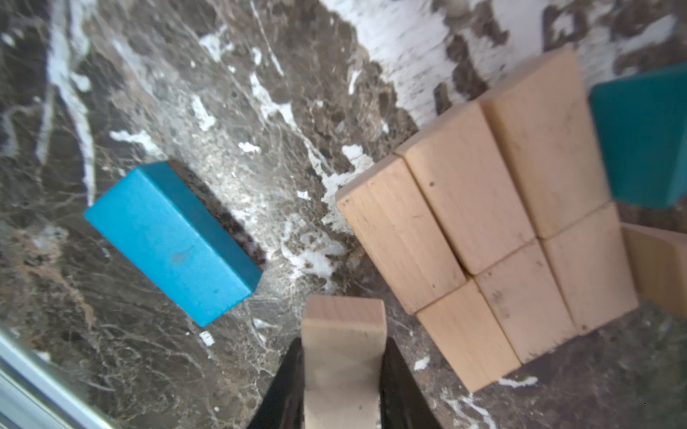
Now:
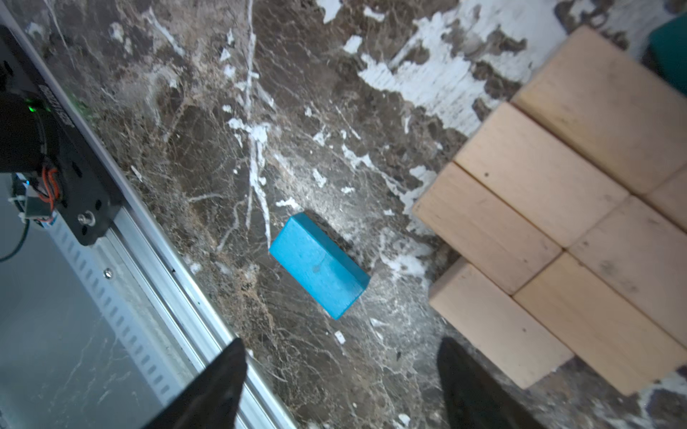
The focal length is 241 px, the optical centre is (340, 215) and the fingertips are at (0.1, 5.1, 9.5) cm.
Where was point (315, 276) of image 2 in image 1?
[175, 266]
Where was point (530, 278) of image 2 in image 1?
[432, 301]
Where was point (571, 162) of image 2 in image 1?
[507, 194]
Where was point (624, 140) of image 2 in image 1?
[551, 185]
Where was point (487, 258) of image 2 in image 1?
[400, 277]
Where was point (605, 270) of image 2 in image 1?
[494, 299]
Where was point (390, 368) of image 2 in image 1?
[269, 371]
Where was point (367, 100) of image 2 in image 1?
[306, 16]
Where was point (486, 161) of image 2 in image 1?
[436, 169]
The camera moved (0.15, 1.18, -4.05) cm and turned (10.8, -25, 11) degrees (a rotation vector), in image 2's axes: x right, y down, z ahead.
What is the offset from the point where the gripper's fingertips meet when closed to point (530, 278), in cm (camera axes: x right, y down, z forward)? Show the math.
In image 1: (432, 301)
Lens distortion: small
Corrected for the turn = (432, 301) rotated by (-10.8, 25, -11) degrees = (642, 361)
Shift in x = 642 - 530 = 112 px
Pixels from centre = 642 - 340 = 302 px
Depth = (focal length * move right - pixels from centre * move ahead) / shift = (241 * 0.15 - 302 * (-4.05)) / 112 = (36.15 - (-1223.1)) / 112 = 1259.25 / 112 = 11.2 cm
Right of the camera: about 8.8 cm
Down from the camera: about 2.7 cm
From the fingertips = (right, down, depth) - fingertips = (8.8, 2.7, 11.2) - (0.1, 5.1, 9.5) = (8.7, -2.4, 1.7) cm
If I closed now, would that point be between the fingertips? no
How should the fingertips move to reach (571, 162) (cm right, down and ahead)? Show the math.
In image 1: (507, 194)
Lens distortion: small
Corrected for the turn = (507, 194) rotated by (-10.8, 25, -11) degrees = (736, 177)
Shift in x = 736 - 571 = 165 px
Pixels from centre = 736 - 340 = 396 px
Depth = (focal length * move right - pixels from centre * move ahead) / shift = (241 * 0.15 - 396 * (-4.05)) / 165 = (36.15 - (-1603.8)) / 165 = 1639.95 / 165 = 9.9 cm
Right of the camera: about 9.5 cm
Down from the camera: about -2.0 cm
From the fingertips = (right, down, depth) - fingertips = (9.5, -2.0, 9.9) - (0.1, 5.1, 9.5) = (9.4, -7.1, 0.4) cm
If I closed now, would that point be between the fingertips? no
